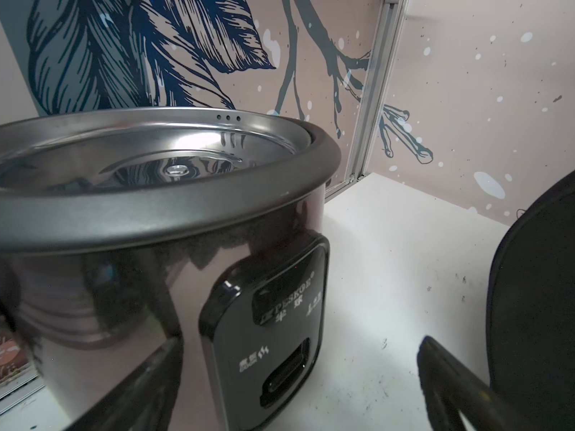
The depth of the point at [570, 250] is 132 mm.
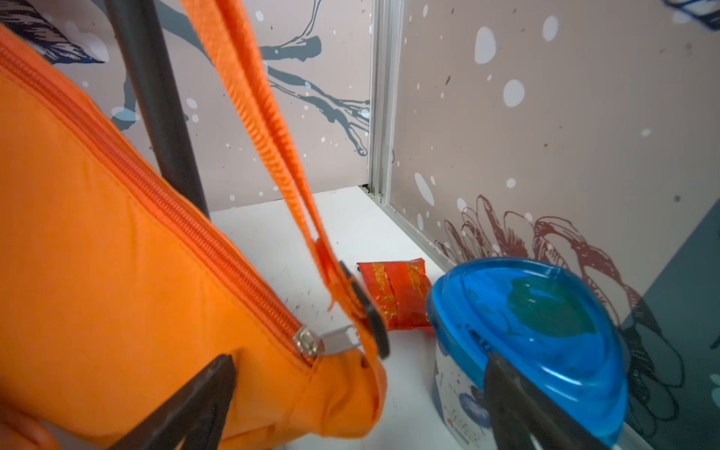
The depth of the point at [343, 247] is 363 mm.
